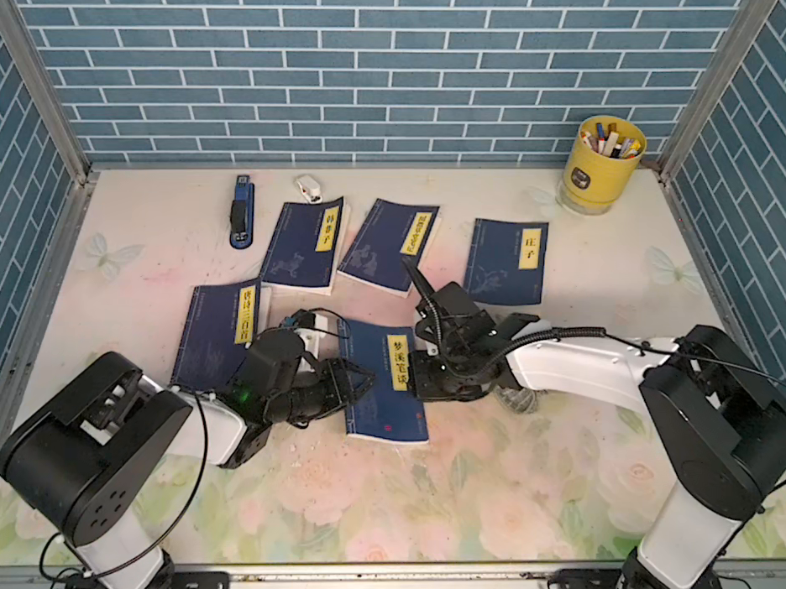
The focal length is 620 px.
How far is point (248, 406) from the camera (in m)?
0.745
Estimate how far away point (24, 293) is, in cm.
108.5
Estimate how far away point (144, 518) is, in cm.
82.0
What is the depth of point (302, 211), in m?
1.147
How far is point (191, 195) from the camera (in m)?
1.190
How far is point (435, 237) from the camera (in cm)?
111.2
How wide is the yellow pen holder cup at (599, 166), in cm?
12.2
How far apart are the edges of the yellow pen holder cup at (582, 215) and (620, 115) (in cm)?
19.1
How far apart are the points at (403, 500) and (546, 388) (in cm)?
31.4
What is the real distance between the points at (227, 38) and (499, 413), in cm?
74.6
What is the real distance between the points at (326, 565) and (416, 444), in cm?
19.8
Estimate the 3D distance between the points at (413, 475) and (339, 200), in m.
0.483
